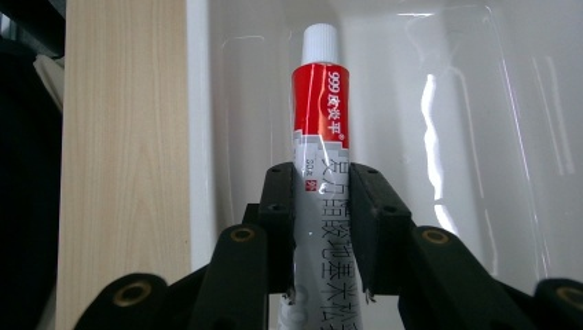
**The spot at pixel column 172, row 17 and the spot at pixel column 51, row 118: which is further from the camera?**
spot at pixel column 51, row 118

**what is distance of the spot at pixel column 432, row 114 to the camera
Use meters.**
0.206

**Given the spot at pixel column 476, row 81 and the tube at pixel column 319, row 138, return the one farther from the camera.**
spot at pixel column 476, row 81

**What's the range from the camera to the spot at pixel column 410, row 110? Use meters.**
0.208

**What's the camera's distance to the spot at pixel column 439, row 61? Use meters.**
0.211

